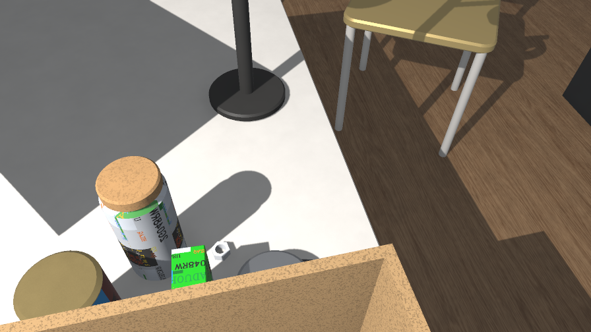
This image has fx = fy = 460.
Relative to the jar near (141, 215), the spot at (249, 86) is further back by 281 millimetres.
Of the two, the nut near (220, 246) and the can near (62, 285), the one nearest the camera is the can.
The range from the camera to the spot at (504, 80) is 1887 millimetres.
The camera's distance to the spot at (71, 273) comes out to 406 millimetres.
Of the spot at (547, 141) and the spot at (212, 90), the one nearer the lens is the spot at (212, 90).
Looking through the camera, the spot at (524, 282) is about 1290 millimetres away.
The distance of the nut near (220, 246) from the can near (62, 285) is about 187 millimetres.
